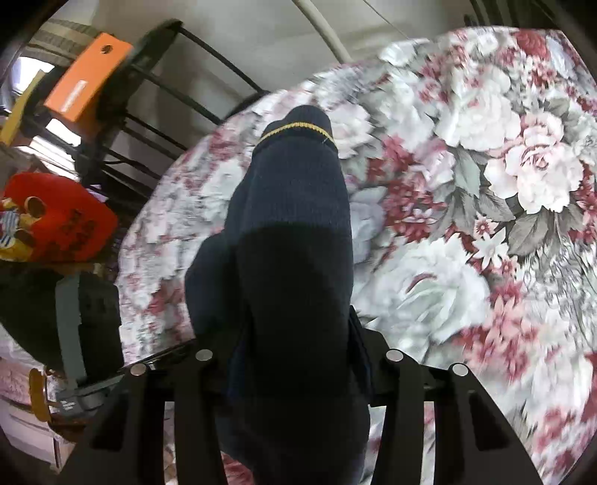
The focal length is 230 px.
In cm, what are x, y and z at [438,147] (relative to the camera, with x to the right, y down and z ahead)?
(11.1, -8.5, 14.5)

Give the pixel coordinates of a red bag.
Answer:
[56, 220]

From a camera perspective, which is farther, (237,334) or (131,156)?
(131,156)

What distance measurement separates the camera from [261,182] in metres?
0.11

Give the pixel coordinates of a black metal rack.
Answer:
[118,93]

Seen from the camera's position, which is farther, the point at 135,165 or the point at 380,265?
the point at 135,165

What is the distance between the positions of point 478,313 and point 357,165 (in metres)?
0.15

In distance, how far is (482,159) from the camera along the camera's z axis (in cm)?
12.2

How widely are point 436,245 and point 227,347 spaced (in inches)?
5.58

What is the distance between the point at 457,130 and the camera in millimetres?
135

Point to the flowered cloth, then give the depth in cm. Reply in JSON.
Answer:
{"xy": [466, 186], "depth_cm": 13.0}

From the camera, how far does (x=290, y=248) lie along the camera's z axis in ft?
0.31

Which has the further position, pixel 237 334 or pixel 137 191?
pixel 137 191

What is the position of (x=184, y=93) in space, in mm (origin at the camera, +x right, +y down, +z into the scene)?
(-446, -623, 653)

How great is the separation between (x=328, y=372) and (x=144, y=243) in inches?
18.69

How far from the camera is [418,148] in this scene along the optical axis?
0.512 feet

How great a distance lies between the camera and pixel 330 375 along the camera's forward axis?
0.281 ft

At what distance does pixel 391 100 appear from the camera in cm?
16.9

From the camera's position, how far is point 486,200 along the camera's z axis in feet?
0.39

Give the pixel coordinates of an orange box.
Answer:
[84, 78]

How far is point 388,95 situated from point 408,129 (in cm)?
4.7
